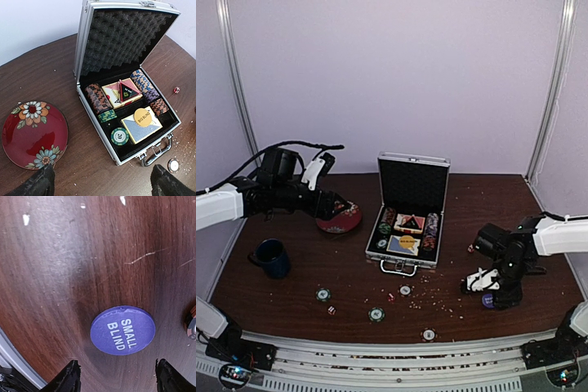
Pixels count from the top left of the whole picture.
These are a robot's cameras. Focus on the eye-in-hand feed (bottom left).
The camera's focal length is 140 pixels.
The blue disc @ <123, 329>: how wide?
0.046m.
What is the depth value of the blue disc @ <123, 329>?
0.093m.
